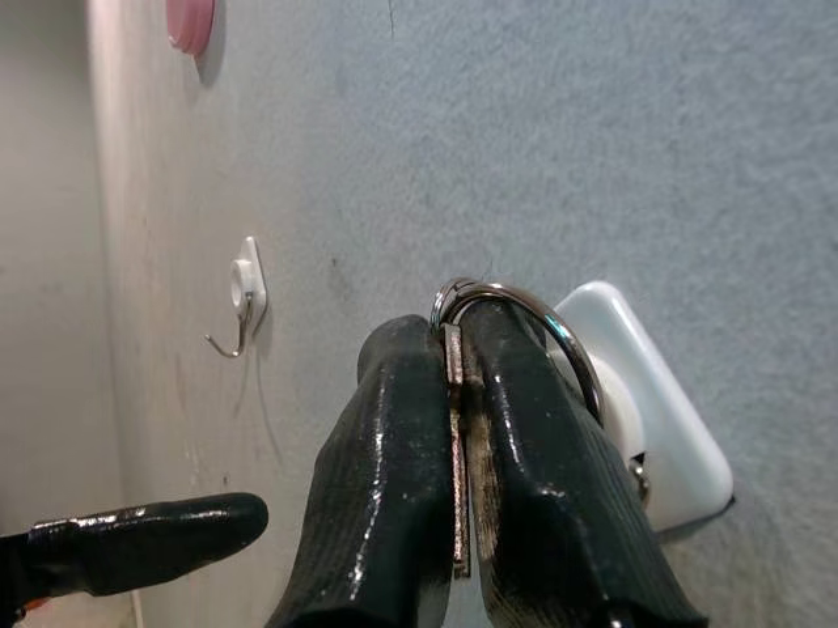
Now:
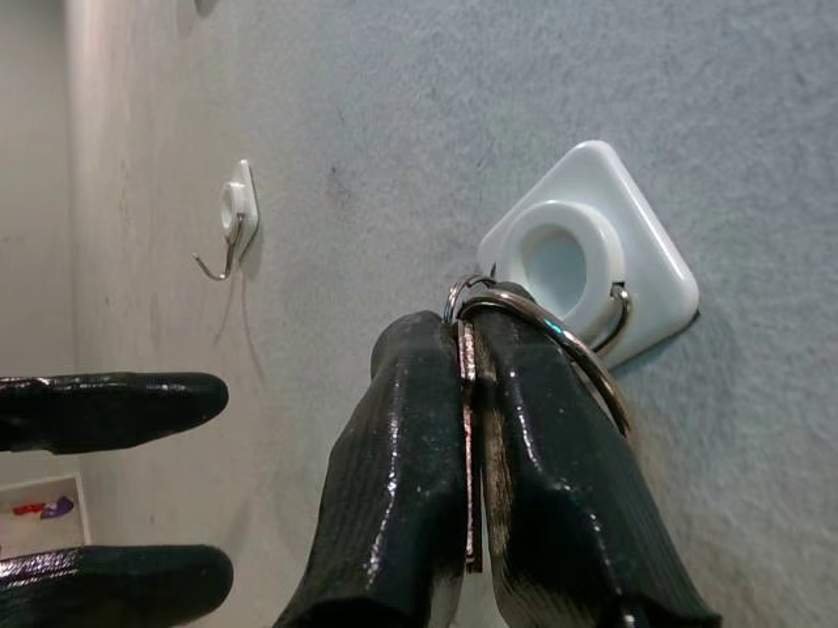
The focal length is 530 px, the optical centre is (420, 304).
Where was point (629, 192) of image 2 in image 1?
[642, 349]
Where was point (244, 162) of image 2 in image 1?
[250, 240]
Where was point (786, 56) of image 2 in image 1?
[816, 220]
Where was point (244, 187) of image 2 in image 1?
[251, 264]
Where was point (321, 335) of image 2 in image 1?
hidden
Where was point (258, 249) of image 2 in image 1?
[268, 327]
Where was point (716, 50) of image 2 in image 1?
[732, 199]
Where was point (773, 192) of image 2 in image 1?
[814, 375]
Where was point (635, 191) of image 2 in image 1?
[650, 347]
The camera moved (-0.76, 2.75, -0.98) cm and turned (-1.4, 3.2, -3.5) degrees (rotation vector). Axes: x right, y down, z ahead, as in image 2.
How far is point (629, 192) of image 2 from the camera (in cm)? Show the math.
In image 1: (642, 349)
Lens distortion: small
Corrected for the turn = (642, 349) rotated by (1.4, -3.2, 3.5) degrees = (605, 347)
Shift in y = 347 − 192 = 155 px
Pixels from centre = 347 − 304 = 43 px
Depth = (focal length × move down − pixels from centre × move ahead) / shift = (530 × 2.75 − 43 × (-0.98)) / 155 = (1457.5 − (-42.14)) / 155 = 1499.64 / 155 = 9.7 cm
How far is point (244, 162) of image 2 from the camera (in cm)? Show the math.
In image 1: (250, 240)
Lens distortion: small
Corrected for the turn = (250, 240) rotated by (1.4, -3.2, 3.5) degrees = (221, 214)
Shift in y = 214 − 162 = 52 px
Pixels from centre = 214 − 304 = -90 px
Depth = (focal length × move down − pixels from centre × move ahead) / shift = (530 × 2.75 − (-90) × (-0.98)) / 52 = (1457.5 − 88.2) / 52 = 1369.3 / 52 = 26.3 cm
